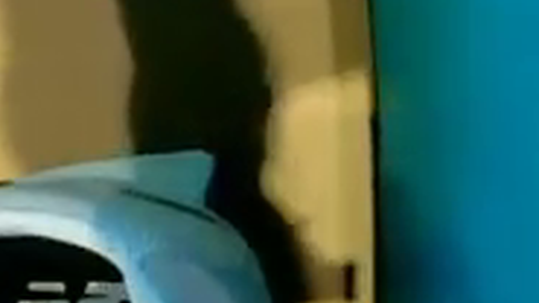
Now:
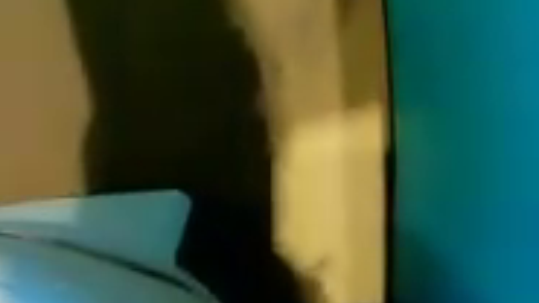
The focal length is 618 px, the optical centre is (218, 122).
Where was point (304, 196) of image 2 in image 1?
[304, 153]
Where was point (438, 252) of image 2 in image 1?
[410, 195]
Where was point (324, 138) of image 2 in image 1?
[320, 105]
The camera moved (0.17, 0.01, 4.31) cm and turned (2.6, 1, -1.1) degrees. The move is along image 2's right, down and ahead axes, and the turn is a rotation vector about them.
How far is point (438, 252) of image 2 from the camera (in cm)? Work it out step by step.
Match in image 1: (410, 195)
Lens distortion: too large to triangulate
Depth by eye: about 15.4 cm
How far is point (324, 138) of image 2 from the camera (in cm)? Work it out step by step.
Match in image 1: (320, 105)
Lens distortion: small
With the camera's turn undone = (320, 105) rotated by (-2.6, -1, 1.1) degrees = (309, 135)
Disparity in x = 309 - 324 = -15 px
Pixels from centre = 309 - 218 = 91 px
Depth = (focal length * move right - pixels from centre * move ahead) / disparity = (618 * 0.17 - 91 * 4.31) / (-15) = (105.06 - 392.21) / (-15) = -287.15 / (-15) = 19.1 cm
